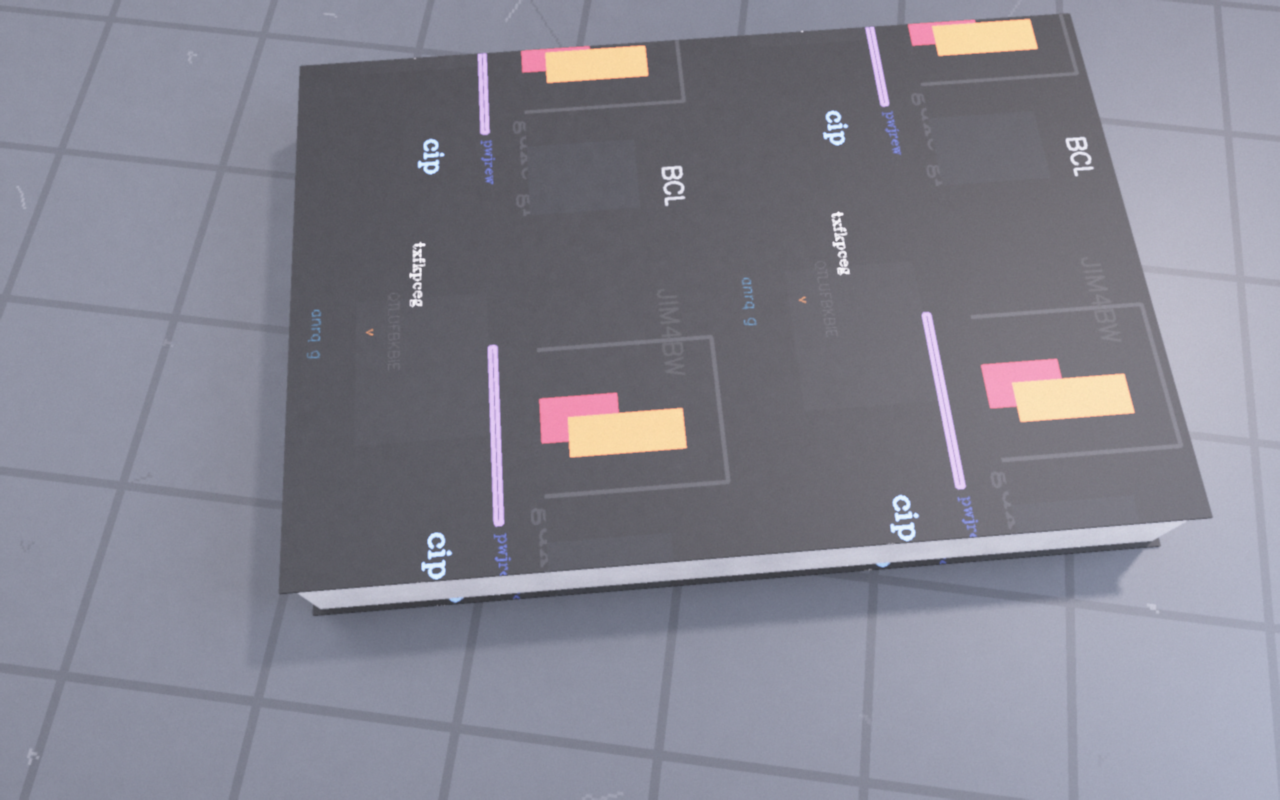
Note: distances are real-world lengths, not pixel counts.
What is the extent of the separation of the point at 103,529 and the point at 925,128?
0.808ft

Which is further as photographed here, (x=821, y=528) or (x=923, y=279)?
(x=923, y=279)

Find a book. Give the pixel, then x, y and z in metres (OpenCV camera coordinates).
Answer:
[715,318], at (0.019, -0.021, 0.279)

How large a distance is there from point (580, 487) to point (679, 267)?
2.54 inches

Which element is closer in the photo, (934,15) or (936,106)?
(936,106)

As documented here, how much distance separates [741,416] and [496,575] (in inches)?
2.78

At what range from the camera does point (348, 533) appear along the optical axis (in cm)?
25.8

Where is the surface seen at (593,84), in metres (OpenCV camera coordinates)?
(-0.013, -0.088, 0.305)

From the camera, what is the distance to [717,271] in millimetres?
284

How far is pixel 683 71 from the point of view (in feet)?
1.007

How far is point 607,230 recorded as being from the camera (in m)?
0.288

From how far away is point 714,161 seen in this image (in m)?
0.296

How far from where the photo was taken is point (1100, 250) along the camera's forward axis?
28.6 centimetres

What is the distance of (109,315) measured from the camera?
1.022 ft

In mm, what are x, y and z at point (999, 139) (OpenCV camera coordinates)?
(98, -71, 298)

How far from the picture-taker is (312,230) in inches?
11.36

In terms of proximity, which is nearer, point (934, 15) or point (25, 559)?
point (25, 559)

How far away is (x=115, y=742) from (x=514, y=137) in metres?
0.186
